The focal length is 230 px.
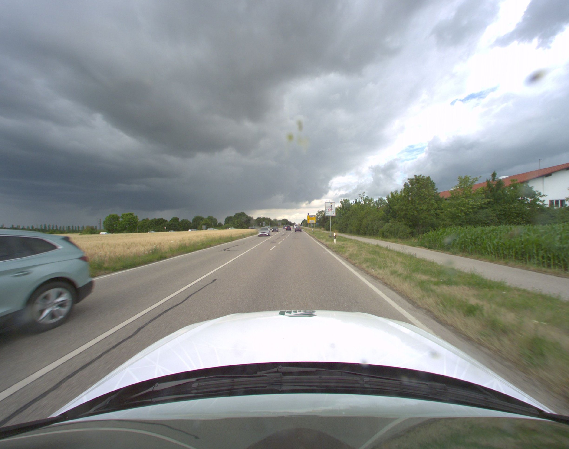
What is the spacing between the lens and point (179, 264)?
10.1 metres

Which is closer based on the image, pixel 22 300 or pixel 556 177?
pixel 22 300

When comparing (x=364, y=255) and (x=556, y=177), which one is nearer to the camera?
(x=364, y=255)

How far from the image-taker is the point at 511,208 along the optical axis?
70.6 feet

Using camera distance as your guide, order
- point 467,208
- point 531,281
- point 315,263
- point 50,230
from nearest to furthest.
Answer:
point 50,230
point 531,281
point 315,263
point 467,208

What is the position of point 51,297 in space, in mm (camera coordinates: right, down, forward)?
(-3673, 1146, 3732)

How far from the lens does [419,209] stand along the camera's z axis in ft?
74.3

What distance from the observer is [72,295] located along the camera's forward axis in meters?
4.07

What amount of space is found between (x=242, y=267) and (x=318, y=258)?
371cm

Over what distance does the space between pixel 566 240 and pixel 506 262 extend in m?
1.74

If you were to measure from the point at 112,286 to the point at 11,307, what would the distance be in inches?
69.2

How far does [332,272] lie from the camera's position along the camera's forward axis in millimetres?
7143

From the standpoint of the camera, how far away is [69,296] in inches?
160

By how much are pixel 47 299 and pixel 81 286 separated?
523mm

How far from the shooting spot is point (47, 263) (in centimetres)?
368

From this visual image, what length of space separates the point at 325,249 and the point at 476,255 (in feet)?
25.1

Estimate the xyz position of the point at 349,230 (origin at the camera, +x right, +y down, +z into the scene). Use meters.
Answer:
(12.41, 1.19, 42.26)

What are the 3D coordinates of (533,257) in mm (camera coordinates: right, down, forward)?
(10331, 1362, 8881)

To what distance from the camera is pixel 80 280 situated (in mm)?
4169

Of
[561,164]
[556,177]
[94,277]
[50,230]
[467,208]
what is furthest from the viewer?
[561,164]

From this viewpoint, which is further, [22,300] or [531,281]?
[531,281]

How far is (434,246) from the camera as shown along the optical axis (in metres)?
15.8

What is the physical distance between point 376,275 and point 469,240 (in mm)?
9732
